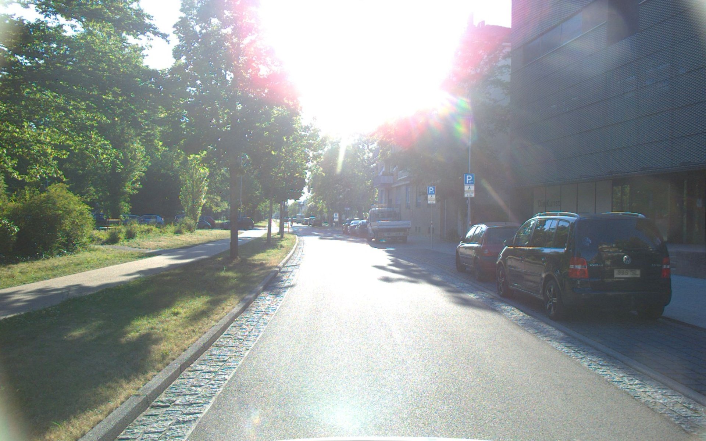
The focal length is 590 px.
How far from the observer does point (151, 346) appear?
765 centimetres

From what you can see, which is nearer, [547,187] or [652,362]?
[652,362]

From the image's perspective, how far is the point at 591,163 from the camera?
27.3m

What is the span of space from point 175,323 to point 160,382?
299cm

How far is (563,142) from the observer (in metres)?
29.9

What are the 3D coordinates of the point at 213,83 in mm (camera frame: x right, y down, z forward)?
(-3982, -3504, 16315)

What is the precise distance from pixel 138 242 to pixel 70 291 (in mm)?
15052

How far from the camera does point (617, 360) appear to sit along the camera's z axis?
7279 millimetres

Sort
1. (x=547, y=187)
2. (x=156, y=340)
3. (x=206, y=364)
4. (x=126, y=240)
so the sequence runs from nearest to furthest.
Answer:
(x=206, y=364), (x=156, y=340), (x=126, y=240), (x=547, y=187)

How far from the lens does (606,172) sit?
24.5m

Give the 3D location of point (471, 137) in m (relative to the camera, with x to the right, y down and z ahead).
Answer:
(6.72, -4.49, 35.39)

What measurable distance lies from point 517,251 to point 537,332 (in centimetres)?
271

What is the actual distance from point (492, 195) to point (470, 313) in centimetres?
3454

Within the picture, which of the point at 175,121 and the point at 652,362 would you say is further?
the point at 175,121

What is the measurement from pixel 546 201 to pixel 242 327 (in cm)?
2688

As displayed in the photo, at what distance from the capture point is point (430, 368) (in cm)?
681

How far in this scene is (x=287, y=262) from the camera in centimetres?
2000

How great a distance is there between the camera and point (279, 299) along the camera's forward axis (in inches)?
481

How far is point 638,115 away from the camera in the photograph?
2414 cm

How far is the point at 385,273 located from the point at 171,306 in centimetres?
781

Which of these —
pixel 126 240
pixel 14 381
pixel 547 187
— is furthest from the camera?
pixel 547 187

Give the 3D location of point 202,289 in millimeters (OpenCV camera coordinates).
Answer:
(-3418, 1519, 13011)
